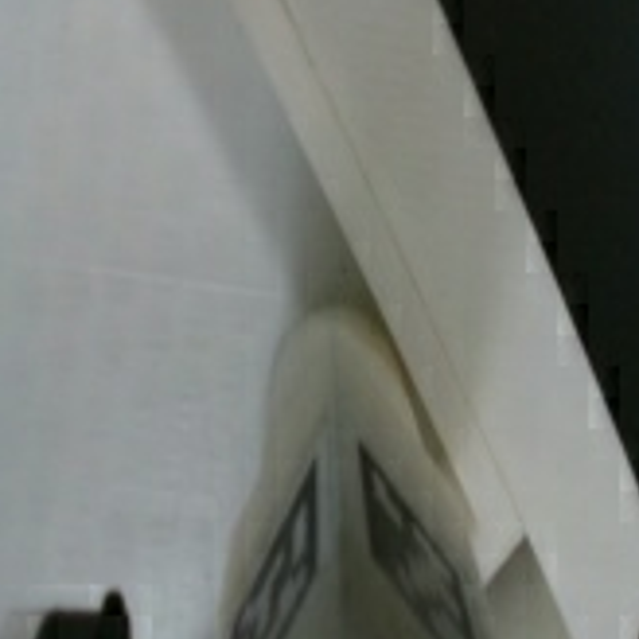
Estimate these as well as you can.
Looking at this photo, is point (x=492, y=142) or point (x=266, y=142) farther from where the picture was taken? Point (x=266, y=142).
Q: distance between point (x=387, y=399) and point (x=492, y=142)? 3.2 cm.
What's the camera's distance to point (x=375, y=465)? 9.0 cm.
